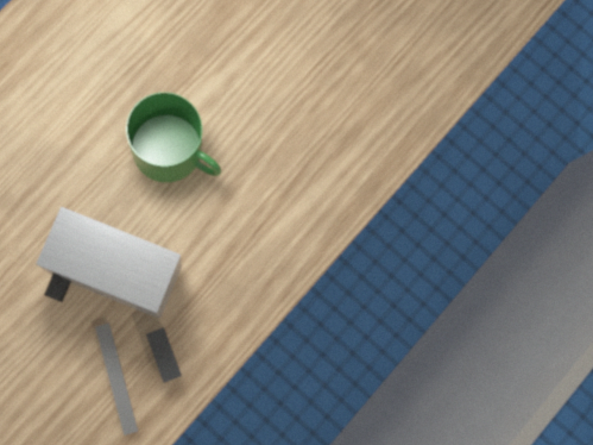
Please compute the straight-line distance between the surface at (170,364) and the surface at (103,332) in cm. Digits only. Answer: 10.2
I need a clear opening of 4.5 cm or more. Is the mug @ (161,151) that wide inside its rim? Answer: Yes
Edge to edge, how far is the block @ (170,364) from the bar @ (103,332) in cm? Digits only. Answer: 4.5
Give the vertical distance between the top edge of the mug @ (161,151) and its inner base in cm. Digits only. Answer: 8.9
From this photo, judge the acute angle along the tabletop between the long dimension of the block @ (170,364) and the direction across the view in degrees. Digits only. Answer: 68
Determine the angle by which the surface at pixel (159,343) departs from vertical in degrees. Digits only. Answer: 90
